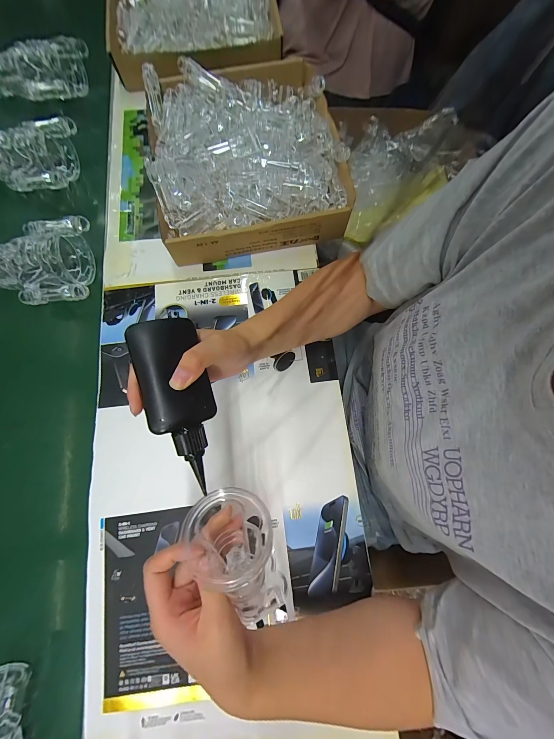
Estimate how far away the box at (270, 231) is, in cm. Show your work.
Opposite edges: (256, 63), (256, 253)
Actual size ~ 30.1 cm
Size in pixels = 253 - 63 = 190 px
Focal length ~ 280 px
Depth = focal length * actual size / size in pixels = 280 * 30.1 / 190 = 44.4 cm
